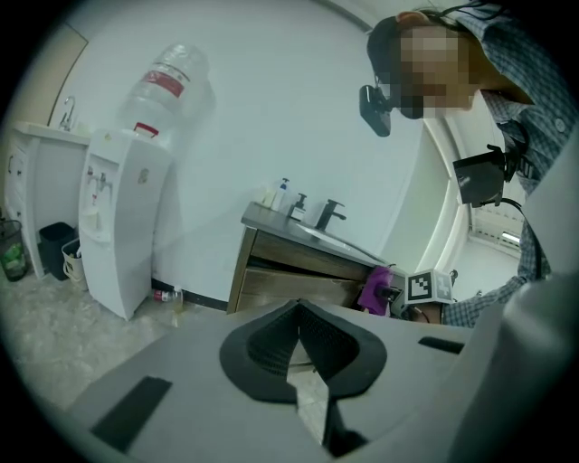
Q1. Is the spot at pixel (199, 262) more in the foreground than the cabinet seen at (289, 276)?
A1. no

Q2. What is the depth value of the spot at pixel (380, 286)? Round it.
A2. about 13 in

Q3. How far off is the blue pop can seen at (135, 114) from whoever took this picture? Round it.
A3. I don't see a blue pop can.

